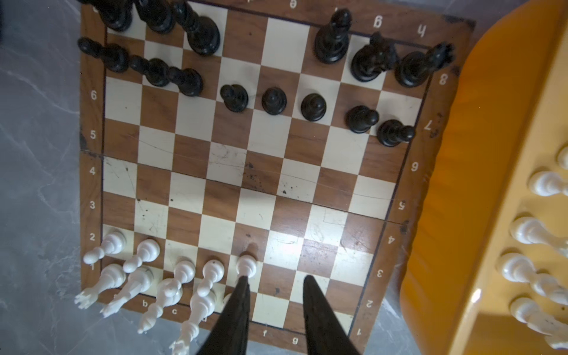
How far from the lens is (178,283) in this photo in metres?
0.139

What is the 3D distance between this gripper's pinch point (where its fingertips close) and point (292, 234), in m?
0.053

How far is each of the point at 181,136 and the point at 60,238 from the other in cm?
15.7

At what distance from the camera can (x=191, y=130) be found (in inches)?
5.35

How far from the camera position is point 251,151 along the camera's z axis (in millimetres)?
136

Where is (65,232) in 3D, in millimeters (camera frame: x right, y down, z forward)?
(-189, 49, 177)

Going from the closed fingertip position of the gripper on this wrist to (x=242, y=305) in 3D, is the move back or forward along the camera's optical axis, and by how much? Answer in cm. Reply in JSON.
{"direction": "back", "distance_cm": 1.9}

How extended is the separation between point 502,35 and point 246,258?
0.190 meters

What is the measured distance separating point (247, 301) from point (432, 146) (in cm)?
13.8

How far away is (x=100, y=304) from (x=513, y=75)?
331 mm

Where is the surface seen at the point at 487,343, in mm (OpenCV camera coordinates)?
(166, 125, 157)

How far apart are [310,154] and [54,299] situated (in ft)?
0.906

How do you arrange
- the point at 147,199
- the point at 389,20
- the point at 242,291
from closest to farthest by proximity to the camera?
the point at 242,291 < the point at 389,20 < the point at 147,199

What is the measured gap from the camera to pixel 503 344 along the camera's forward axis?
0.157m

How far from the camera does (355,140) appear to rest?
0.129m

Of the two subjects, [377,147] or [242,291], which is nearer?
[242,291]

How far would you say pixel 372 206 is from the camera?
13.7cm

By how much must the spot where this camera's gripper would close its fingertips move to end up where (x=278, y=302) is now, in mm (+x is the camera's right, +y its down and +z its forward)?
(2, 43, 62)

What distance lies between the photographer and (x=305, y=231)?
0.470ft

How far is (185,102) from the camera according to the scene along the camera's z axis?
5.24 inches

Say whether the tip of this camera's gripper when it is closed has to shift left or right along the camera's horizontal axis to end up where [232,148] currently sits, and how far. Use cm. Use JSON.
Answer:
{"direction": "left", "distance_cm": 3.0}

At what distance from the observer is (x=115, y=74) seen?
0.133 metres

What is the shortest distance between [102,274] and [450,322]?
0.739 feet

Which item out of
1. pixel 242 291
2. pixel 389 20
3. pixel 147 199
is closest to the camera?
pixel 242 291

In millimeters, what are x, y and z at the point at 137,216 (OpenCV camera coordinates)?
(-106, 30, 151)

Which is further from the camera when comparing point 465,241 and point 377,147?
point 377,147

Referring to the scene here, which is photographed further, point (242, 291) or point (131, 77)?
point (131, 77)
